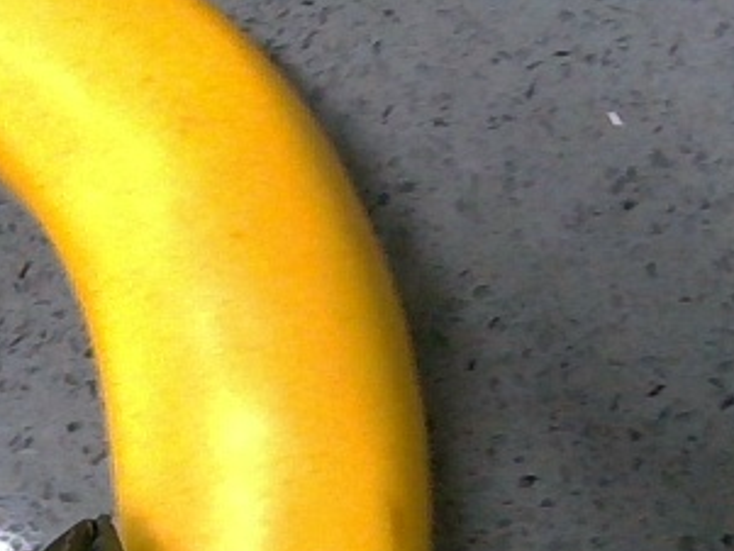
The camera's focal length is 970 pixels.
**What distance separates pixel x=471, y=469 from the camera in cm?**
14.5

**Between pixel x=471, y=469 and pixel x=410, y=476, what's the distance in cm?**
3.4

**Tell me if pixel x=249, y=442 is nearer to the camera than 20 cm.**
yes

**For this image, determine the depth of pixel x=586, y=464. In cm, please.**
14.5

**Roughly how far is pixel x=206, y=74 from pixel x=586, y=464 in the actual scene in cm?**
7.9

